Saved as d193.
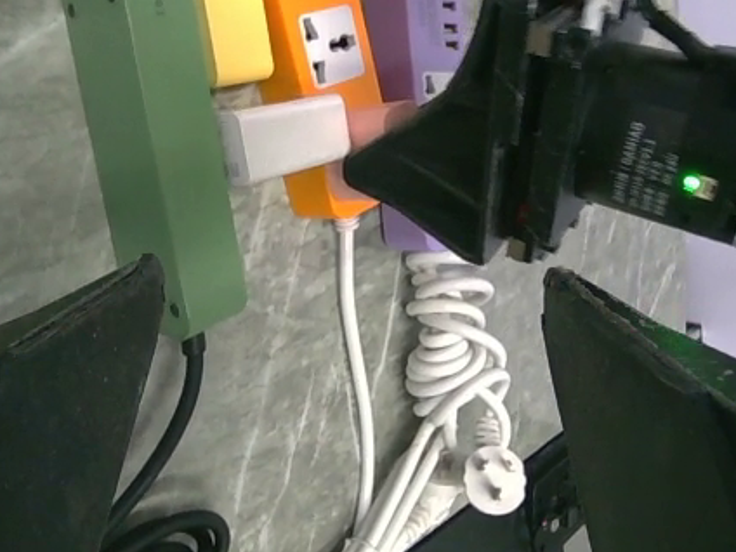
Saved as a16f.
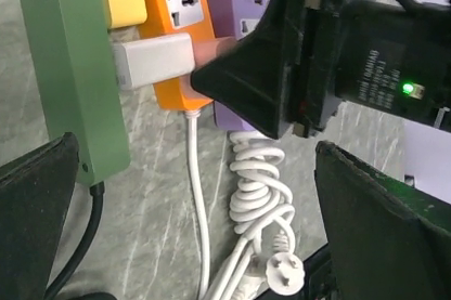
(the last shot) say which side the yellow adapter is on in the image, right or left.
Left
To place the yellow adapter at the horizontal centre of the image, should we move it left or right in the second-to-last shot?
Right
